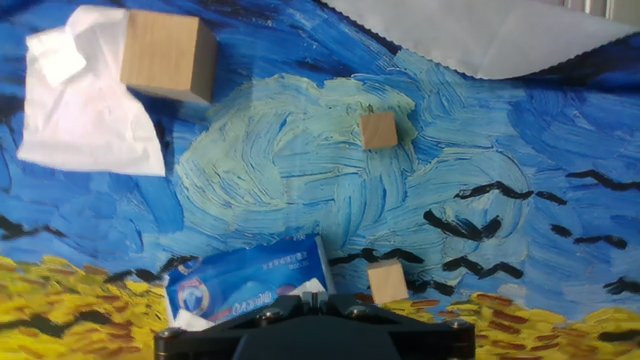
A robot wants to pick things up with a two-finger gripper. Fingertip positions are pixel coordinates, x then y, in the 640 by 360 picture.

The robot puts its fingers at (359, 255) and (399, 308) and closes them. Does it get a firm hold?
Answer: Yes

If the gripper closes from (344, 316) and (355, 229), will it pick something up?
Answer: No

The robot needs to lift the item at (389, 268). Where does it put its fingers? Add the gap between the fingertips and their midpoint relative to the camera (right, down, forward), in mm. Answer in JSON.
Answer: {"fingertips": [[357, 284], [412, 271]], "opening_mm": 52, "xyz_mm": [56, 93, 413]}

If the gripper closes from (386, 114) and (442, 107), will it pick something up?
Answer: No

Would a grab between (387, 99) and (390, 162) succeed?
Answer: Yes

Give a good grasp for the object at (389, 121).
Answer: [[348, 136], [404, 128]]

